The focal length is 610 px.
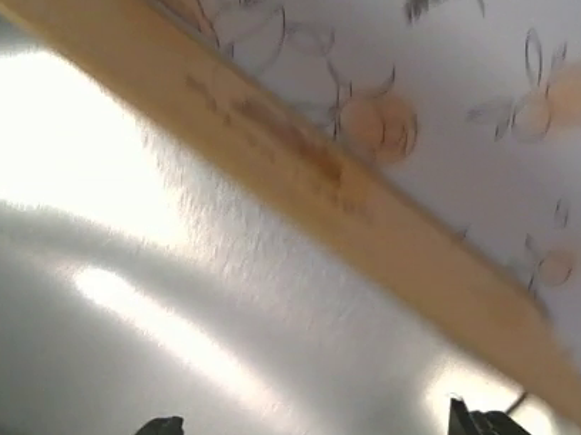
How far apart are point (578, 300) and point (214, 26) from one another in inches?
4.42

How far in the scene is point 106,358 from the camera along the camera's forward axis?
171mm

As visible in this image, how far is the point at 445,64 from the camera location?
136 millimetres

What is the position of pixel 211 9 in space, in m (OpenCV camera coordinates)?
(-0.017, -0.046, 0.136)

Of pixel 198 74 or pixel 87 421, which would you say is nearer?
pixel 198 74

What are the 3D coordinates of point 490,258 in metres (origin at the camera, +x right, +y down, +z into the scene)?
(0.050, 0.010, 0.151)

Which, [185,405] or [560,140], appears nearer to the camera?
[560,140]

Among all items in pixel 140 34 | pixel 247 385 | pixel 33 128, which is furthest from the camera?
pixel 247 385

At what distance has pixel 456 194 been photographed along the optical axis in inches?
5.75

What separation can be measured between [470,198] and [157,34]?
81 mm

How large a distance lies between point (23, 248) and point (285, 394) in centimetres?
8.0

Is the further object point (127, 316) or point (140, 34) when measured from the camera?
point (127, 316)

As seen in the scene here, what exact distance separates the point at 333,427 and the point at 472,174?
8.2cm

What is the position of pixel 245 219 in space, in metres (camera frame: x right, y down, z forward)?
(-0.011, 0.001, 0.153)

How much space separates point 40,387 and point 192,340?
0.049m

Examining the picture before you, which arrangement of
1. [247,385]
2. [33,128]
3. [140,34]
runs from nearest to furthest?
[140,34] → [33,128] → [247,385]

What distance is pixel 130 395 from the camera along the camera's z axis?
6.87 inches

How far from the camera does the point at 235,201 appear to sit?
15.1 centimetres

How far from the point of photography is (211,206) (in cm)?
15.2

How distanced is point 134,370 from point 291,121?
8.3 cm

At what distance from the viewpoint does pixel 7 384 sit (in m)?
0.177

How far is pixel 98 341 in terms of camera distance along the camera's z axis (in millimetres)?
169

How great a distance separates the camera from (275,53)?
13.8 centimetres
